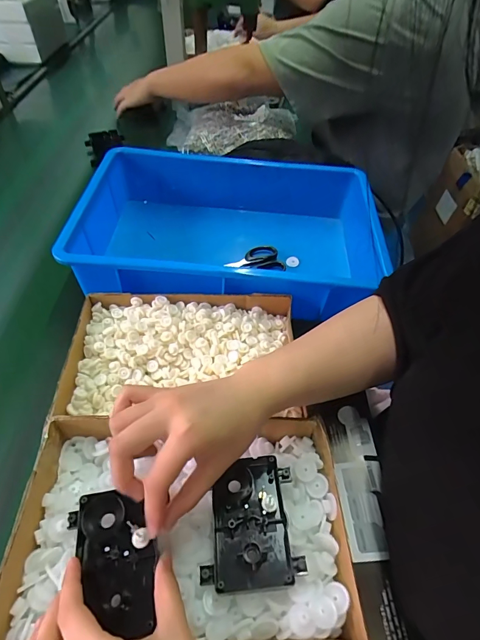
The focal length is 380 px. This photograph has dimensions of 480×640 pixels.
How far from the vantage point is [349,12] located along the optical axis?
58.9 centimetres

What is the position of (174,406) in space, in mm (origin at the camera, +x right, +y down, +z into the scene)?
(-49, 65, 282)

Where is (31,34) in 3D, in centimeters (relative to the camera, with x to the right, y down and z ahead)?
(-47.9, -65.5, 86.9)

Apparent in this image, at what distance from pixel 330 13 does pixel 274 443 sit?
2.131ft

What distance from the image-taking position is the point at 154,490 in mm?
263

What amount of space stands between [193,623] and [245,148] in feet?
2.020

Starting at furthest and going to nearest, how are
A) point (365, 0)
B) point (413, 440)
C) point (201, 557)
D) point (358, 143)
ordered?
1. point (358, 143)
2. point (365, 0)
3. point (413, 440)
4. point (201, 557)

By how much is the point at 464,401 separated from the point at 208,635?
336 millimetres

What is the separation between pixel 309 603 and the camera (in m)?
0.283

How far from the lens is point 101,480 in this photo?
34.7 centimetres

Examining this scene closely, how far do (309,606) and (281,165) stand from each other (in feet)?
1.857

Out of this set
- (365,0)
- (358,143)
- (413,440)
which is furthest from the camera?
(358,143)

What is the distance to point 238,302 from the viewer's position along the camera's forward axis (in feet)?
1.568

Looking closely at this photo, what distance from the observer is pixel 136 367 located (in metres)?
0.428

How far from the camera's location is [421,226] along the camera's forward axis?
137.7 centimetres

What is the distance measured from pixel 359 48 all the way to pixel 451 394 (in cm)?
55.4

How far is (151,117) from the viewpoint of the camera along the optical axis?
0.865 meters

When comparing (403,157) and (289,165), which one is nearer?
(289,165)

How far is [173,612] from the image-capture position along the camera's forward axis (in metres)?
0.249

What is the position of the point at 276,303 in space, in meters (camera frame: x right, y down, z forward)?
(0.047, -0.021, 0.481)

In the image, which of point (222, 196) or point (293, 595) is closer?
point (293, 595)

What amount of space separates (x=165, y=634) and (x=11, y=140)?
0.912m

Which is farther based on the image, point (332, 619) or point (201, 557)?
point (201, 557)
